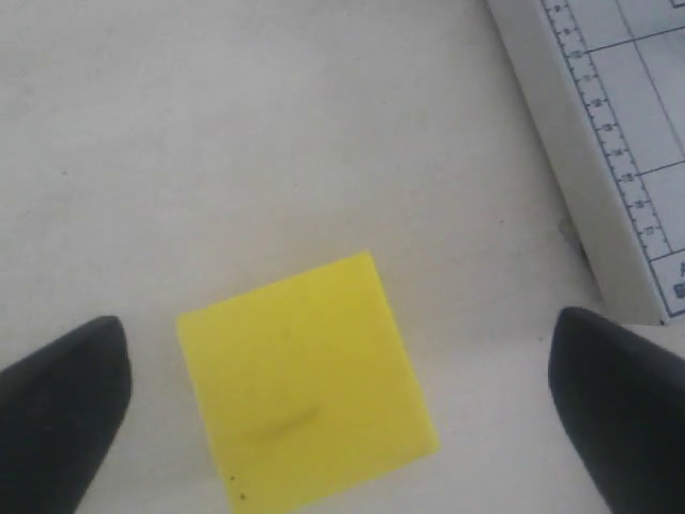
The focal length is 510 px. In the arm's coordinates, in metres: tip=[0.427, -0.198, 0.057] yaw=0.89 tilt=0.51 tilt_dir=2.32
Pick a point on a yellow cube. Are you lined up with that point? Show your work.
Yellow cube: pixel (307, 391)
Going straight down, the gripper lands at: (323, 346)
Offset right in the image ~ -0.004 m
Offset up in the image ~ -0.012 m
Image right, in the arm's axes = (cos(yaw), sin(yaw)) = (cos(0.89), sin(0.89)) = (0.629, 0.777)
Image up, in the arm's axes = (-sin(yaw), cos(yaw)) = (-0.777, 0.629)
Move = offset right * image right + offset up * image up = -0.004 * (0.629, 0.777) + (-0.012) * (-0.777, 0.629) = (0.007, -0.011) m
Target = tip + move = (0.427, -0.198) + (0.007, -0.011) = (0.434, -0.209) m
Distance to move = sqrt(0.007**2 + (-0.011)**2) = 0.013 m
Lined up (within 0.02 m)? 0.013 < 0.02, so yes
